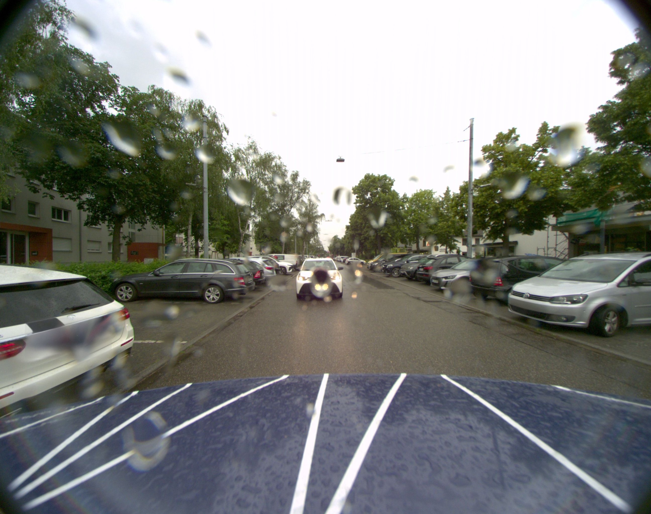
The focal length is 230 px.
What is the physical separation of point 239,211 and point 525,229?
30.3 m

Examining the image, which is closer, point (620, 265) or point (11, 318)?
point (11, 318)

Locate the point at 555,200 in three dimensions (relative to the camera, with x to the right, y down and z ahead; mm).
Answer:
(15637, -3996, 15620)

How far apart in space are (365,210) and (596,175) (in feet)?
85.4

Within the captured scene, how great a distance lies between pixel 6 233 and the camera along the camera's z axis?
545 inches

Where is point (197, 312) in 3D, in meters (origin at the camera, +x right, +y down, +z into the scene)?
(-3.94, 1.60, 6.96)

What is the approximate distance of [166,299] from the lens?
290 inches

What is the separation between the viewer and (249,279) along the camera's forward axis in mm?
8302

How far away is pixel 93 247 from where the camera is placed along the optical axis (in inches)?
959

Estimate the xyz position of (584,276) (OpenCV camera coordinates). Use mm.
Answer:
(6756, 454, 5999)

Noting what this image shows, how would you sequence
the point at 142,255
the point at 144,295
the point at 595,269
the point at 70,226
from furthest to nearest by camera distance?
the point at 142,255 > the point at 70,226 > the point at 144,295 > the point at 595,269

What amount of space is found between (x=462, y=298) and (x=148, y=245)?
36.7 m

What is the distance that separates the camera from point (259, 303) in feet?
27.9

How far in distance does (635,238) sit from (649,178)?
1111 centimetres

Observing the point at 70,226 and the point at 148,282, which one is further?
the point at 70,226

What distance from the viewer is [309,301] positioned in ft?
28.1

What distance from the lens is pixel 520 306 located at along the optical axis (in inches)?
214

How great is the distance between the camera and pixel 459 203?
19.9 metres

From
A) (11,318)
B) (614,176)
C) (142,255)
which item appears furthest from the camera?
(142,255)

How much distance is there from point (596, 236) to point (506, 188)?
8.33 m

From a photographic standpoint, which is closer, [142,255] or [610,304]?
[610,304]

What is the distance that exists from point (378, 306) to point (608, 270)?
18.9 feet

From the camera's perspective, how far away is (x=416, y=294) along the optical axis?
1046cm
